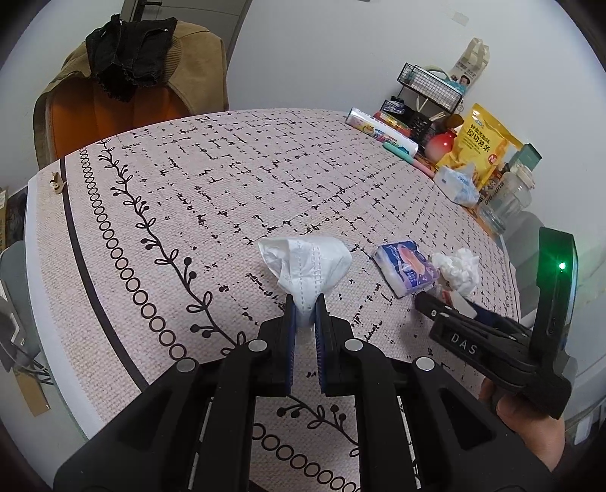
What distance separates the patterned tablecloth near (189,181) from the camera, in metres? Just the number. 0.207
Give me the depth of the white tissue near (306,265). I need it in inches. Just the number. 4.8
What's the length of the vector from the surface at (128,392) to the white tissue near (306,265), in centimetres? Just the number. 13.1
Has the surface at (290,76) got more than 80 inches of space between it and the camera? no
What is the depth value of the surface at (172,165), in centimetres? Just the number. 21.3
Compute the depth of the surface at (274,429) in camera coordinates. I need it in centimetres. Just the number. 10.3
